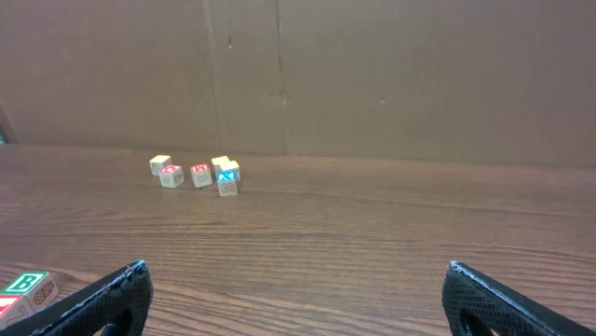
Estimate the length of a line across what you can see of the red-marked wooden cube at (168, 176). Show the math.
True span ≈ 4.0 cm
Edge pixels: (159, 176), (182, 176)
Span in pixels = 182 - 159 = 23 px
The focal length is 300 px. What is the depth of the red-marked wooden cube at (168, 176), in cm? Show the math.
Distance = focal length · true span / span in pixels = 300 · 4.0 / 23 = 52.2 cm
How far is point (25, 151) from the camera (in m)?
0.756
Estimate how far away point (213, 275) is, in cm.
34.8
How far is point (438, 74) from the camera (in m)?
0.535
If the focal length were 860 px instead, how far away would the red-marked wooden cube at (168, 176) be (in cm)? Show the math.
Distance = focal length · true span / span in pixels = 860 · 4.0 / 23 = 149.6 cm
